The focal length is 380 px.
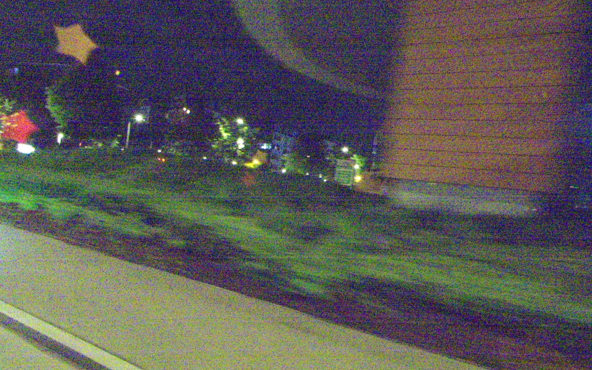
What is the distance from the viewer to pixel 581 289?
4.37m

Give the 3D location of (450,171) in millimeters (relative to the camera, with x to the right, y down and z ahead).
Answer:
(3015, -246, 7447)

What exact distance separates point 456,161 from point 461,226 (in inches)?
61.7

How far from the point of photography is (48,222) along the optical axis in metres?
8.95

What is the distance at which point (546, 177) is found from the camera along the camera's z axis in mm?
6661

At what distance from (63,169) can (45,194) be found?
3.23 meters

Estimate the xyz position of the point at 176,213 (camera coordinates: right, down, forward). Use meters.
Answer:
(-2.44, 0.57, 7.82)

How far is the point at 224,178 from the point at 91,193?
3.33m

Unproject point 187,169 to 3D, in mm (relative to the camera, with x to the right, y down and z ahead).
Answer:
(-3365, -466, 12046)

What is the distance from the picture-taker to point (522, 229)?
6.05m

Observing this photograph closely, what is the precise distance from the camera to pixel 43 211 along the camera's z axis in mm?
9766

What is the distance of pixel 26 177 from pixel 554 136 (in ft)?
42.4

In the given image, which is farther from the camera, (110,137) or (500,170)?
(110,137)

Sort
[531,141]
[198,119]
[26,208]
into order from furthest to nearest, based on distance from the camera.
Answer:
[198,119] → [26,208] → [531,141]

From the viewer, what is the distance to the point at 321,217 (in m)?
7.04

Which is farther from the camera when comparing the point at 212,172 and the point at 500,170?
the point at 212,172

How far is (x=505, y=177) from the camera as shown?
697cm

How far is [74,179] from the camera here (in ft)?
35.8

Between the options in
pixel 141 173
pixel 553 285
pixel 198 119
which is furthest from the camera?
pixel 198 119

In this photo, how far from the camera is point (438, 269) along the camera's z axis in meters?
5.37

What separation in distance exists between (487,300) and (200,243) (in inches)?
191

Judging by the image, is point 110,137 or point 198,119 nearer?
point 110,137

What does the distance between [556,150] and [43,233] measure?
33.4 feet
